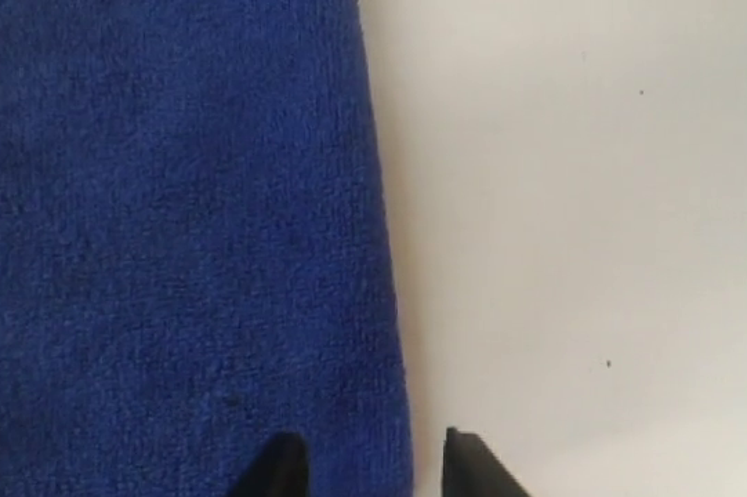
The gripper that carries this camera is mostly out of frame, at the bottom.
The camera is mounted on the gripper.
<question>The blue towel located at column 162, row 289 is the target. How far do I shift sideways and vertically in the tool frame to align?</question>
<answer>Left 46 mm and up 22 mm.</answer>
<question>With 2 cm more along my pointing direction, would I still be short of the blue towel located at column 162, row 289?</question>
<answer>Yes.</answer>
